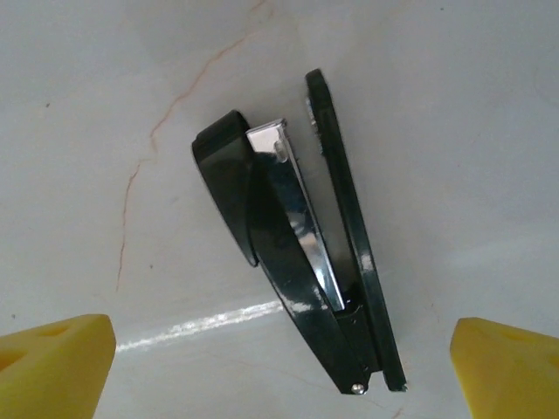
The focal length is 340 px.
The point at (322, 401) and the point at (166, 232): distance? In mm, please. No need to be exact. 134
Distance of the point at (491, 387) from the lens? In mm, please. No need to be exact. 78
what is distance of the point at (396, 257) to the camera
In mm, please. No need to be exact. 179
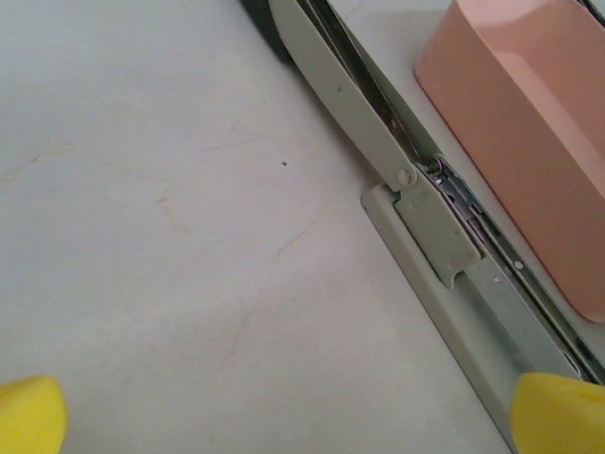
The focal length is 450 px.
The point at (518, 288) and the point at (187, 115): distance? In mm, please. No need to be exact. 138
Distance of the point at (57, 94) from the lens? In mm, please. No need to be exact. 154
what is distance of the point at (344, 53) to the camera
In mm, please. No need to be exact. 193
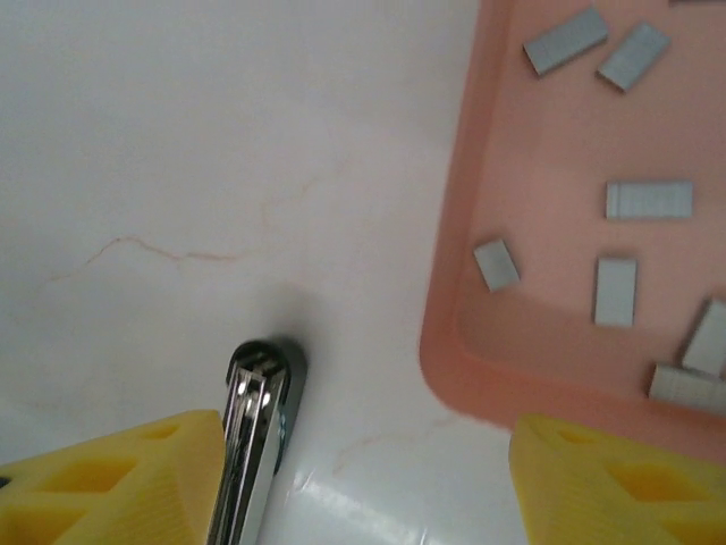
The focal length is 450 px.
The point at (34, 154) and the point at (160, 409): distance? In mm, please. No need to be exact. 154
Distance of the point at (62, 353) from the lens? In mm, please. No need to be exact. 243
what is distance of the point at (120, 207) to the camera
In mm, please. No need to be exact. 226
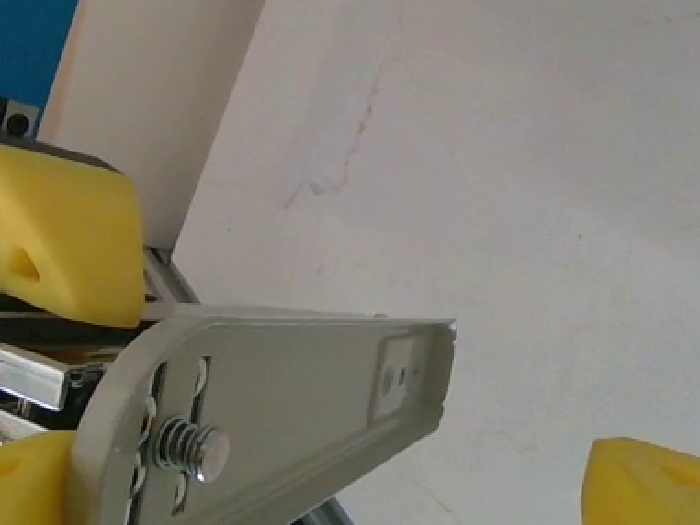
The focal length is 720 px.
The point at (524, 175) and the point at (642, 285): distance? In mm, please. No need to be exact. 82
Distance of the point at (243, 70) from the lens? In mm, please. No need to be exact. 606
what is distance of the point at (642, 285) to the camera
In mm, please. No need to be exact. 294
